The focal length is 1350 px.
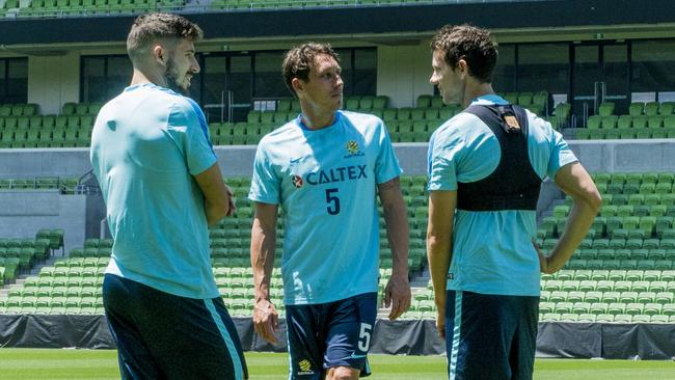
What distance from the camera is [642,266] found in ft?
89.5

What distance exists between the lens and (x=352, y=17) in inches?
1411

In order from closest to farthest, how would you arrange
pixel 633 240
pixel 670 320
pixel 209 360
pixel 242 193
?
pixel 209 360
pixel 670 320
pixel 633 240
pixel 242 193

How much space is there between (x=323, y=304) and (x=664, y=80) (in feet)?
103

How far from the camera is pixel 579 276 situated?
1054 inches

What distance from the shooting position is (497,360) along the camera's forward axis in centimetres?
557

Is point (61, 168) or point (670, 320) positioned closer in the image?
point (670, 320)

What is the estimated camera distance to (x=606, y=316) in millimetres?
24078

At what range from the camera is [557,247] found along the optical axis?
19.7ft

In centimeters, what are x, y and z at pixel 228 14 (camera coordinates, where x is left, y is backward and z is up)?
(300, -3741, 487)

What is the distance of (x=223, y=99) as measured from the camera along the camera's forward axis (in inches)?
1599

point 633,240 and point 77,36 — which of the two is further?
point 77,36

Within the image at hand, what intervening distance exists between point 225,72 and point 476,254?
118 ft

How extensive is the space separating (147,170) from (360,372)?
200 cm

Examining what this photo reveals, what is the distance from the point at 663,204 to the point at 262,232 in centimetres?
2431

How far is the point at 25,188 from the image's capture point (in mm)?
36062

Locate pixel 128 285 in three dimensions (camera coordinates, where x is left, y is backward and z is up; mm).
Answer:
(844, -5449, -383)

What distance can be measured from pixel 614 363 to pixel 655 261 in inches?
264

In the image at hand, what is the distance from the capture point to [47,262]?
33.7 meters

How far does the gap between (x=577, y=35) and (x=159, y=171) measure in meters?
32.8

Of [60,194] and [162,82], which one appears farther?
[60,194]

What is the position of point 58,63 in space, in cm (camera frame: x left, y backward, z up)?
(867, -4203, 392)

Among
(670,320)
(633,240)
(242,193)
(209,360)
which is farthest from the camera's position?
(242,193)
